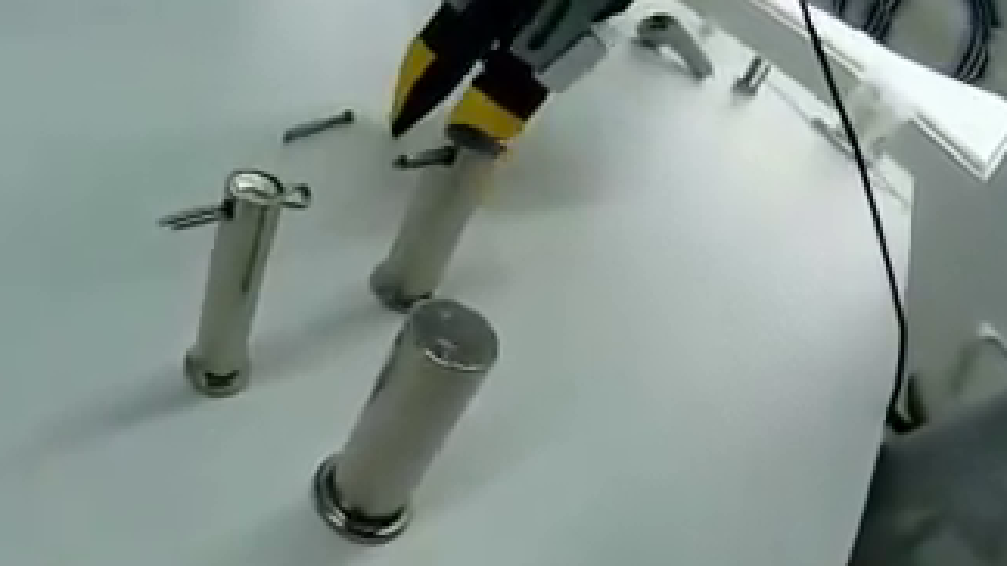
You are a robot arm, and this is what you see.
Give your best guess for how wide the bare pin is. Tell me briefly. Best guess: 18mm.
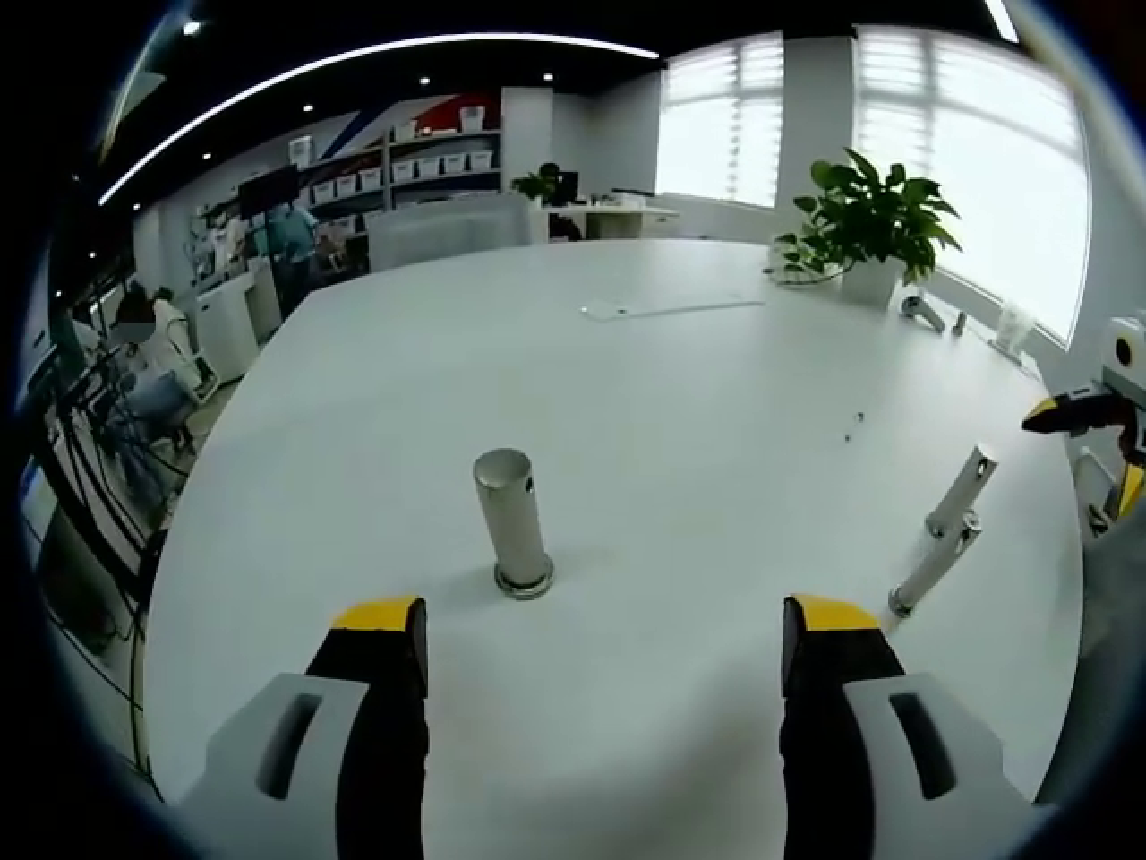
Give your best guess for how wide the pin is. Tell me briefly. Best guess: 19mm.
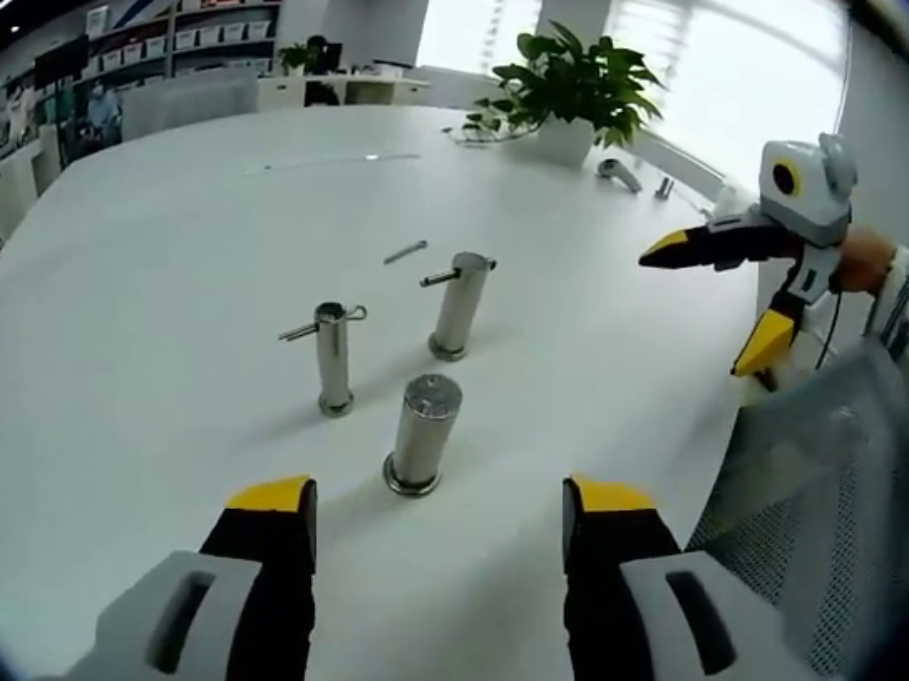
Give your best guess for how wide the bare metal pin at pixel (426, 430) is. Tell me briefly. Best guess: 17mm.
